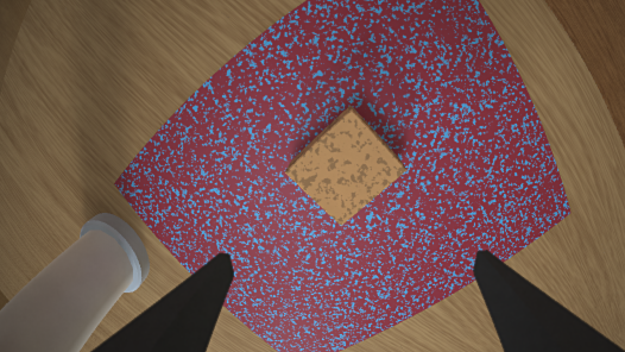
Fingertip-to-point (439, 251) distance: 18.5 cm.
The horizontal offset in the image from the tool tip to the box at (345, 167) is 0.5 cm left.
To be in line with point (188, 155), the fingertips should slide 13.6 cm left.
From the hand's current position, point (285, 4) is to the left.
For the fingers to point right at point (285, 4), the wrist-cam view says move up.
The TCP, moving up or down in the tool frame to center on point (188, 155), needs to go 0.5 cm up.
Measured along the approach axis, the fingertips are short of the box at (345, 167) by 11.1 cm.
